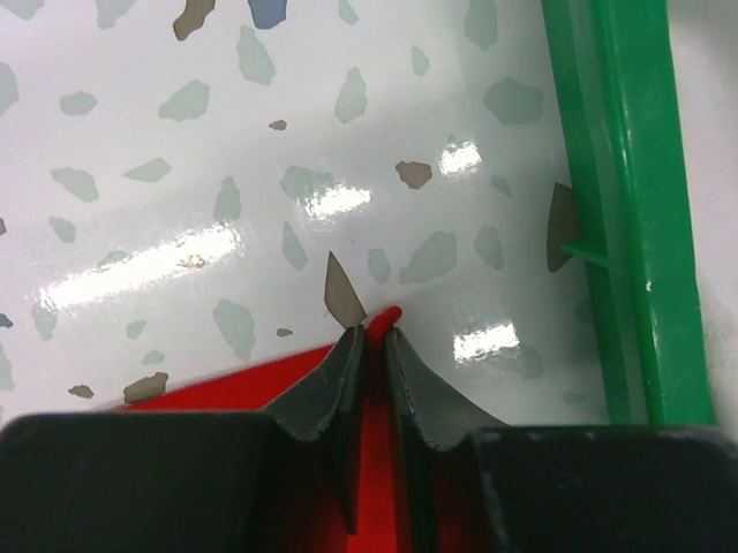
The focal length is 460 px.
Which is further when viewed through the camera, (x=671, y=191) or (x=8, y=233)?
(x=8, y=233)

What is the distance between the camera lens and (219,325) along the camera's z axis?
0.504 ft

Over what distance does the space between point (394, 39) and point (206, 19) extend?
0.056 meters

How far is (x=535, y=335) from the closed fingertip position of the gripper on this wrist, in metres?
0.054

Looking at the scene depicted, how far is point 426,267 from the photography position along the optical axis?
14.8 centimetres

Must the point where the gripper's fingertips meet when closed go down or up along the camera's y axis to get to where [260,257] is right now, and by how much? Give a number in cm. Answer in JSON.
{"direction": "up", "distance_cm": 2.6}

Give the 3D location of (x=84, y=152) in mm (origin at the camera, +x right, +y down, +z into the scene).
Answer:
(-93, -42, 142)

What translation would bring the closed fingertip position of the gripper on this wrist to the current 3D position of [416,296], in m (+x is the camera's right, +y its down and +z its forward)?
(0.014, -0.014, 0.000)

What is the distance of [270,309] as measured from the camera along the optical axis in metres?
0.152

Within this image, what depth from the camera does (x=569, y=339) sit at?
15.2 cm

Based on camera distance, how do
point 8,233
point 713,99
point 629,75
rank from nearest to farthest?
1. point 629,75
2. point 713,99
3. point 8,233

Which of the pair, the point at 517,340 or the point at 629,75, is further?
the point at 517,340

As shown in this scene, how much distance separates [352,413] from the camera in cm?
9.4

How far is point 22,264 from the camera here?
150 millimetres

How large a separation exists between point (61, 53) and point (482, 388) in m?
0.170

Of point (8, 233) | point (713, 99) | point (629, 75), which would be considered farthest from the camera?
point (8, 233)

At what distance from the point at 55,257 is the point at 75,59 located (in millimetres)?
63

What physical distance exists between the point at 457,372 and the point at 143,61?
0.459ft

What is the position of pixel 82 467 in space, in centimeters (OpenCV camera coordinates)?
(-2.1, 1.3, 3.2)

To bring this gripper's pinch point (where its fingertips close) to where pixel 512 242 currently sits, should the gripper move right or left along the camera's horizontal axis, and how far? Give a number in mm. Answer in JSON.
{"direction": "right", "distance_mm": 44}

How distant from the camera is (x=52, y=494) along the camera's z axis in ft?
0.100

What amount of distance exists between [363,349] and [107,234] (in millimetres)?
93

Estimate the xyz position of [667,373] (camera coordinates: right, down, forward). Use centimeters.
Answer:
(5.6, 1.7, 8.7)

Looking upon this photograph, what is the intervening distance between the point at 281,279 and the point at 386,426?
6.0cm

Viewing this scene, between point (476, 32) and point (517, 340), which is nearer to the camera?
point (476, 32)

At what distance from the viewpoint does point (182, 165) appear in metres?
0.142

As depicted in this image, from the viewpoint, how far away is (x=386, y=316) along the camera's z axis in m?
0.150
